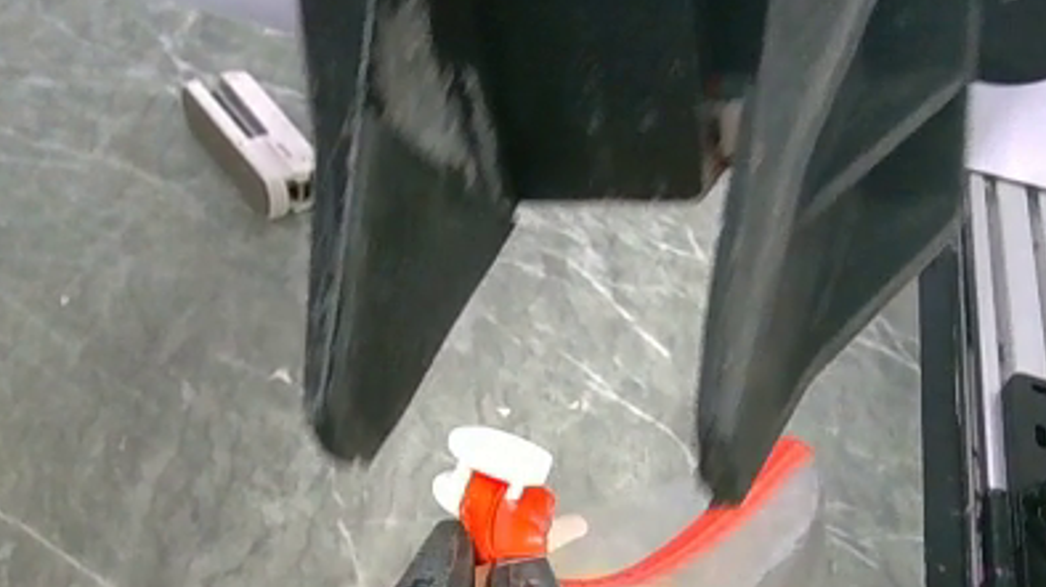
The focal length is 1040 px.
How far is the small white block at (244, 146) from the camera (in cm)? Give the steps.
Physical size ~ 4.4 cm
Opposite edges: (223, 164), (284, 114)
Size in pixels = sqrt((284 - 223)**2 + (164 - 114)**2) = 79 px
Depth = focal length * physical size / size in pixels = 1040 * 4.4 / 79 = 57.9 cm
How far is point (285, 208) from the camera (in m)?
0.555
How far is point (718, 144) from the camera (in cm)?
18.9
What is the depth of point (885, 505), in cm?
50.7
